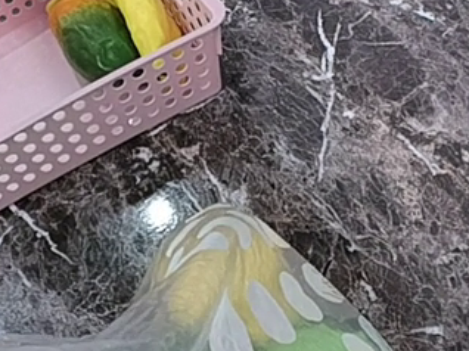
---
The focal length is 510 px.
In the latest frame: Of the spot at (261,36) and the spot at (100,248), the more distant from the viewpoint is the spot at (261,36).
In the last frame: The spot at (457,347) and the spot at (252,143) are 20.4 cm apart.
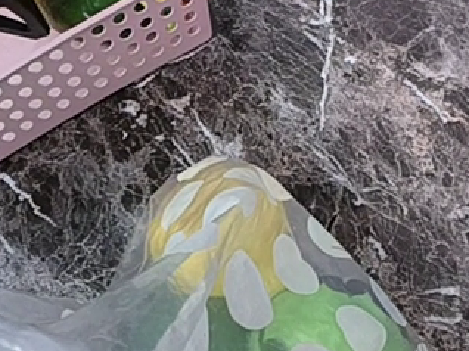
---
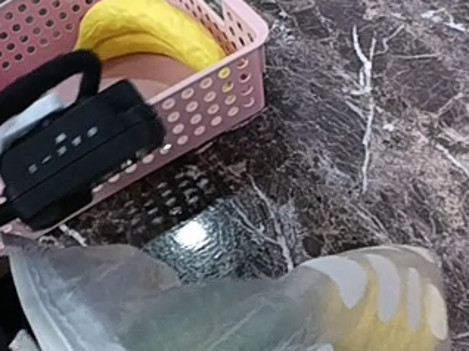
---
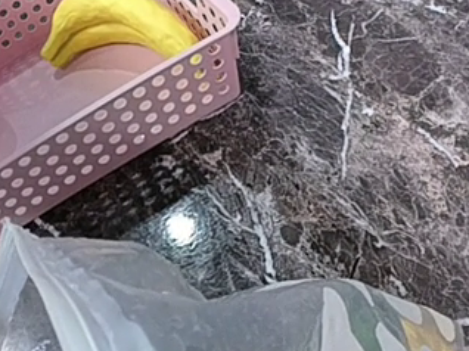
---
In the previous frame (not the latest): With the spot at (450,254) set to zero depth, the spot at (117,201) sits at 5.6 cm.
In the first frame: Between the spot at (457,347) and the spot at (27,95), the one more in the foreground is the spot at (457,347).
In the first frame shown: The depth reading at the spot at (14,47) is 44.8 cm.
